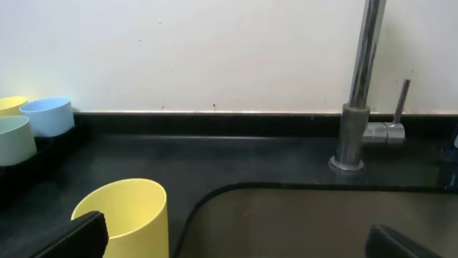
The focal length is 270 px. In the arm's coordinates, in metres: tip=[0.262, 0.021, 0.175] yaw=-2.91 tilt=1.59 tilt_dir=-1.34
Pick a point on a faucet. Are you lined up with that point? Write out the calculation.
Faucet: pixel (360, 86)
Where the gripper would land if lowered straight down: below the image
Offset right in the image ≈ 0.159 m
Offset up in the image ≈ 0.283 m
Image right, in the arm's axes = (cos(yaw), sin(yaw)) = (cos(-2.91), sin(-2.91)) = (-0.973, -0.230)
Image up, in the arm's axes = (-sin(yaw), cos(yaw)) = (0.230, -0.973)
Move = offset right × image right + offset up × image up = 0.159 × (-0.973, -0.230) + 0.283 × (0.230, -0.973) = (-0.090, -0.312) m
Goal = tip + move = (0.262, 0.021) + (-0.090, -0.312) = (0.172, -0.291) m
Length of the move = √((-0.090)² + (-0.312)²) = 0.325 m
Lined up (within 0.02 m)? 0.325 ≥ 0.02, so no
